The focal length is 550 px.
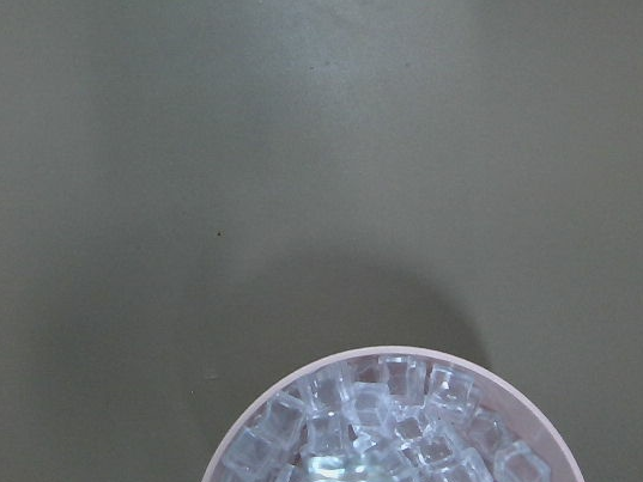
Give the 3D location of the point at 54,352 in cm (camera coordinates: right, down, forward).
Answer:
(-17.5, 7.3, 36.0)

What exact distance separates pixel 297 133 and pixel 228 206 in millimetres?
68

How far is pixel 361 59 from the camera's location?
37.6 centimetres

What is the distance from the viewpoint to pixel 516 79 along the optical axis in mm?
380

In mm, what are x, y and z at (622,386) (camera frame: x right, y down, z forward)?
(199, 97, 375)

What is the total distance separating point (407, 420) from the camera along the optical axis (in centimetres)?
30.0

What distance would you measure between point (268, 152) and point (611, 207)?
23.4 centimetres

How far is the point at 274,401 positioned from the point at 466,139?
0.707 ft

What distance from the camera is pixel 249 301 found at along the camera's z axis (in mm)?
367

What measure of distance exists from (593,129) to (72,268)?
1.191ft

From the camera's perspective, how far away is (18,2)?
0.367 meters

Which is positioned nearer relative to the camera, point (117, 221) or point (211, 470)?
point (211, 470)

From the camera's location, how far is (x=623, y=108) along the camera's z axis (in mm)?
383

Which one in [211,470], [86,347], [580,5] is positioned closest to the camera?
[211,470]

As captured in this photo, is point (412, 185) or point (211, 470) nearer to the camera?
point (211, 470)

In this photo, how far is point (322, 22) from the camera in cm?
37.6

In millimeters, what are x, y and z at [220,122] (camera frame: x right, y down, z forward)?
(-68, -80, 370)

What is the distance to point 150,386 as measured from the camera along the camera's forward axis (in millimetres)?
362

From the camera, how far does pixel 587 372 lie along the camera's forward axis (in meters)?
0.375

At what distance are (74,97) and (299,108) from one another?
0.152m

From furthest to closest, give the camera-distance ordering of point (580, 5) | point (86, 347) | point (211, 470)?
point (580, 5) > point (86, 347) > point (211, 470)

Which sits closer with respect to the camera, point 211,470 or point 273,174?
point 211,470

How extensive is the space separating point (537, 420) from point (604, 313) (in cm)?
13.4
